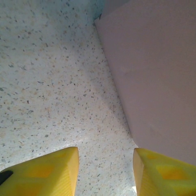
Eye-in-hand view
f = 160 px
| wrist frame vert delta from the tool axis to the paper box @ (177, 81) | up 2.5 centimetres |
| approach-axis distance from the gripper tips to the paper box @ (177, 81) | 5.6 centimetres |
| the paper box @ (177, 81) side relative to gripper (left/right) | right |
